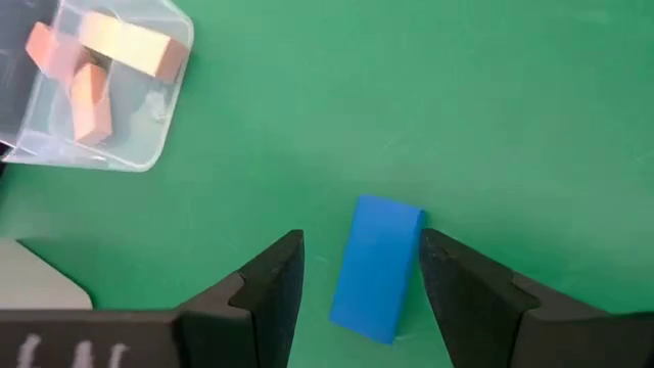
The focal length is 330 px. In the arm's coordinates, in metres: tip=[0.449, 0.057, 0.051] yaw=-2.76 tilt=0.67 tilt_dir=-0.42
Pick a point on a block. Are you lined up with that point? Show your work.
Block: at (386, 223)
Where the gripper would land if it went straight down: (397, 236)
Gap right in the image ~ -0.005 m
Gap up in the image ~ 0.006 m
Image right, in the arm's axes = (cos(yaw), sin(yaw)) = (cos(-2.76), sin(-2.76)) = (-0.928, -0.372)
Image up, in the arm's axes = (-sin(yaw), cos(yaw)) = (0.372, -0.928)
Move = gap right * image right + gap up * image up = -0.005 * (-0.928, -0.372) + 0.006 * (0.372, -0.928) = (0.007, -0.004) m
Target = tip + move = (0.449, 0.057) + (0.007, -0.004) = (0.456, 0.053) m
Length of the move = sqrt(0.007**2 + (-0.004)**2) = 0.008 m
Lined up (within 0.02 m)? 0.008 < 0.02, so yes
